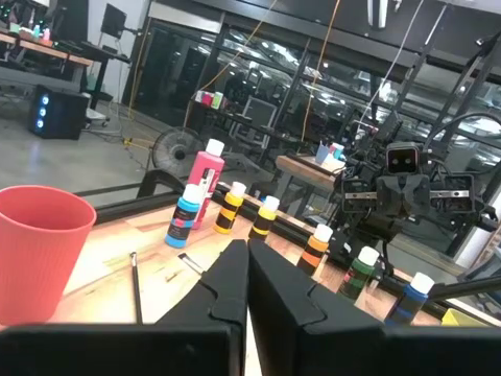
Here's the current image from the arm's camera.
1. If someone pokes the right side of the blue bottle at (188,208) from the camera's perspective, does it slide closer or farther with respect to the orange cup?
Closer.
2. A gripper starting at the camera moves straight at a fixed speed. Which of the blue bottle at (188,208) or the orange cup takes more time to reach?
The blue bottle.
3. Relative to the orange cup, is steering to the left a move toward or away from it?
Toward.
4. Assuming they are the same real size, which would fill less of this camera's frame, the orange cup or the blue bottle at (188,208)?
The blue bottle.
